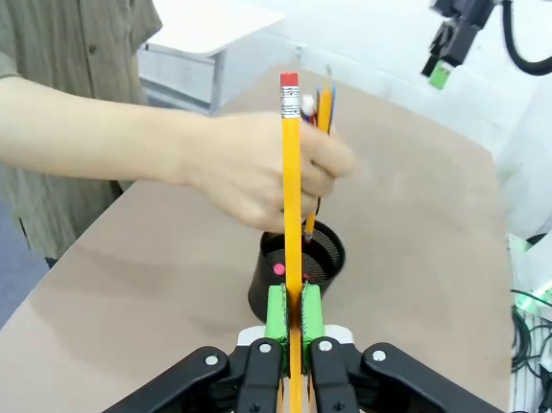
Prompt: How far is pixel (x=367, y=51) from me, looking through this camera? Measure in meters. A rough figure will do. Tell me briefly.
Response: I'd say 1.60m.

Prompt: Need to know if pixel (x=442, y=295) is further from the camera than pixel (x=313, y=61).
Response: no

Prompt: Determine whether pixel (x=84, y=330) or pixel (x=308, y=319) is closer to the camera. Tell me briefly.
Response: Pixel (x=308, y=319) is nearer.

